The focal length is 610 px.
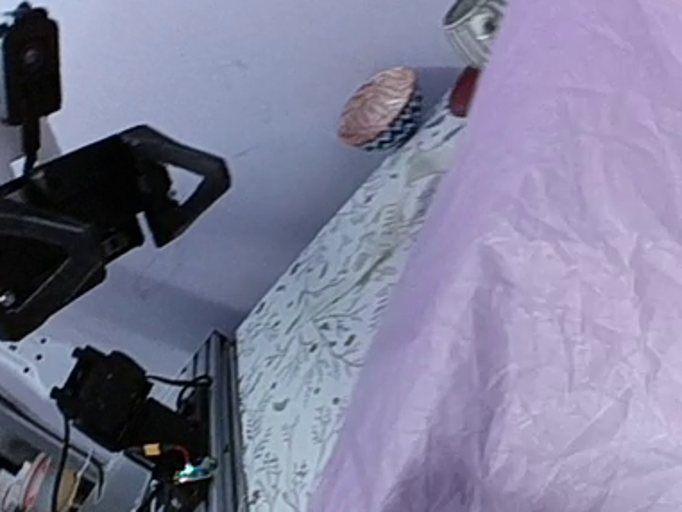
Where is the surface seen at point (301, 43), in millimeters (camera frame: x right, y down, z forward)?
(-51, -258, 715)

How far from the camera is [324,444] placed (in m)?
0.429

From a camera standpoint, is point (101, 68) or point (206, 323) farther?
point (206, 323)

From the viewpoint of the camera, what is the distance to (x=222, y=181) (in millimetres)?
285

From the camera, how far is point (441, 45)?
29.25 inches

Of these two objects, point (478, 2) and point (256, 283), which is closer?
point (478, 2)

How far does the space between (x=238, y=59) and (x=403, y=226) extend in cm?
31.8

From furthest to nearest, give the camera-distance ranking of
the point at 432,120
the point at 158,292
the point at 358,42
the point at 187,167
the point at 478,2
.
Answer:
the point at 158,292 → the point at 358,42 → the point at 432,120 → the point at 478,2 → the point at 187,167

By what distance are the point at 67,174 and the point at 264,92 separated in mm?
468

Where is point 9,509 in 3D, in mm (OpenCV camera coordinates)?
(-804, 591, 1229)

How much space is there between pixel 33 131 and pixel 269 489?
0.312 meters

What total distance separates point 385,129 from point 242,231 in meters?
0.236

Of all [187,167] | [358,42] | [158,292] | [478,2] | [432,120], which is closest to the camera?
[187,167]

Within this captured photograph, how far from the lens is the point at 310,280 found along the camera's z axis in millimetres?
656

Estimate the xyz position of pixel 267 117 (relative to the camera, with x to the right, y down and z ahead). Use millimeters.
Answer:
(-92, -171, 739)

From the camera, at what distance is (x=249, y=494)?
0.466 meters

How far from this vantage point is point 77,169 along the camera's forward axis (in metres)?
0.293

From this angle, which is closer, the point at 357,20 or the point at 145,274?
the point at 357,20

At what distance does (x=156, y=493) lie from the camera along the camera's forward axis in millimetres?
623

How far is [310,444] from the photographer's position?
44.3cm

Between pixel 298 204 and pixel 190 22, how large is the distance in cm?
26.8

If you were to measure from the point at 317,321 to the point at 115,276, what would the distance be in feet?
1.118

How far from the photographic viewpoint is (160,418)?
58.9cm
